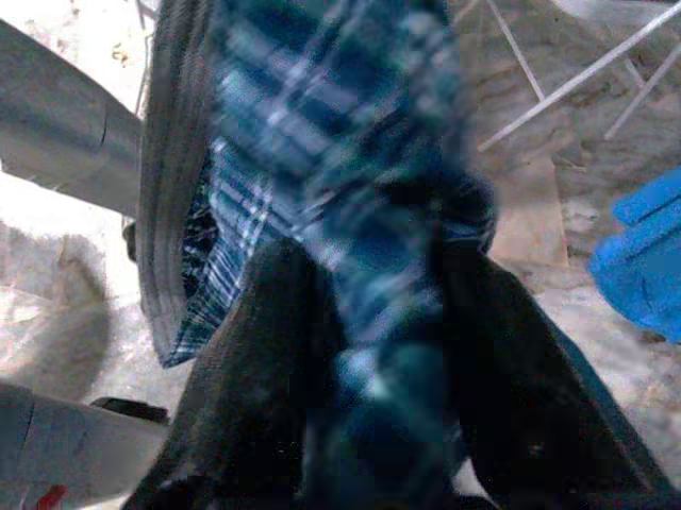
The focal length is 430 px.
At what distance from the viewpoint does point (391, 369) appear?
0.063 metres

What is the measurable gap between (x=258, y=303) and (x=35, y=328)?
1.004 m

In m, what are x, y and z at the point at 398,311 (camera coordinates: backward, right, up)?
(-0.067, 0.009, -0.010)

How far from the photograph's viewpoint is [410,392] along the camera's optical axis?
6.2 centimetres

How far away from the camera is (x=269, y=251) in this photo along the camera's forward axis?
0.080 meters

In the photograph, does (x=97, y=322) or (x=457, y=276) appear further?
(x=97, y=322)

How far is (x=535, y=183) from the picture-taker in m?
1.039

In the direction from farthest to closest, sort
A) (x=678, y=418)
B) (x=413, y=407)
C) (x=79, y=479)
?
(x=678, y=418) > (x=79, y=479) > (x=413, y=407)

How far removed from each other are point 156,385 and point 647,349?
3.265 feet

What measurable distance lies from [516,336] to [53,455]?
0.321 m

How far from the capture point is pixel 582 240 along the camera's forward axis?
0.987m

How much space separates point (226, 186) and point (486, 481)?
0.083 meters

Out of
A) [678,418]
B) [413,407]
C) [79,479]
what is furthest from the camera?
[678,418]

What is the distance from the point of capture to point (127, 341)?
84.2 centimetres

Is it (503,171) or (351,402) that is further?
(503,171)

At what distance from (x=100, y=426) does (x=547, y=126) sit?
1178 millimetres

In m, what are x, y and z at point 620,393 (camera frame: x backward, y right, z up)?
(-0.850, 0.558, -0.290)

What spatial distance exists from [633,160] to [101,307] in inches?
52.17

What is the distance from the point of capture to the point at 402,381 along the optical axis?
0.062 meters

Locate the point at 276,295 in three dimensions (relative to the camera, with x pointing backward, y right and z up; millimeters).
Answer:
(-70, -10, -8)

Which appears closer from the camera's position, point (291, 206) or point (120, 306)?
point (291, 206)

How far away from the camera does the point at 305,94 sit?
0.263ft

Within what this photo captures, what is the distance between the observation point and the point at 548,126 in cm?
113.0
